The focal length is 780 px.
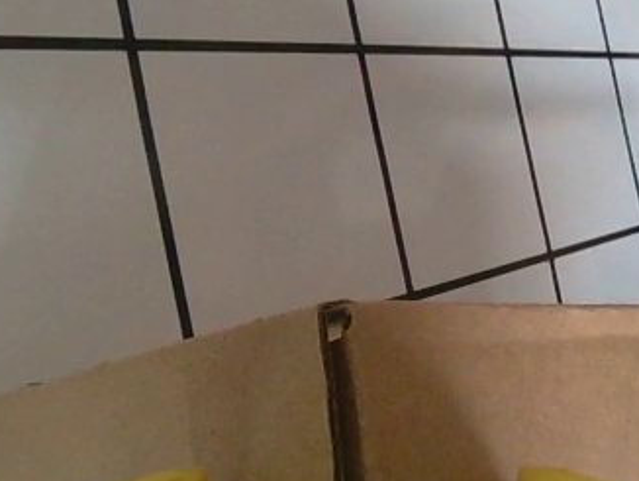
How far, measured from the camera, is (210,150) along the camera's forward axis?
0.255m

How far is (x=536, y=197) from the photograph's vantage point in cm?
36.8

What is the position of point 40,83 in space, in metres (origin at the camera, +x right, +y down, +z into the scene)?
(-0.079, -0.045, 0.222)

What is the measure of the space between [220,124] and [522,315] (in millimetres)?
172

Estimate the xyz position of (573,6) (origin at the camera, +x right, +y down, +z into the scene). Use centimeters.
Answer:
(13.9, -12.8, 41.5)

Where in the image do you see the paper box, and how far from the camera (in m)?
(585, 397), 0.109 m

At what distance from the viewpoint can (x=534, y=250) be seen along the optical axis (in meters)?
0.361

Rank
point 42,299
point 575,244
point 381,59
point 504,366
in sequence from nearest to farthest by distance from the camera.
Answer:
point 504,366
point 42,299
point 381,59
point 575,244

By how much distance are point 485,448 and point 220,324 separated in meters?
0.162

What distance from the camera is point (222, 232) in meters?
0.254

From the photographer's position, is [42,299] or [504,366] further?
[42,299]

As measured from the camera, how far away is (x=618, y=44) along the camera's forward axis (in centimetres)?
44.3

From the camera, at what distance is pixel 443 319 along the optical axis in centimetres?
9.7

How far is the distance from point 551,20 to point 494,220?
0.126 metres

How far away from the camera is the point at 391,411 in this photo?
88 millimetres

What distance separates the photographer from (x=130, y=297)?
0.757ft

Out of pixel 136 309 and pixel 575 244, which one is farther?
pixel 575 244

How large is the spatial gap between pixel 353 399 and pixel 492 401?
2.2cm
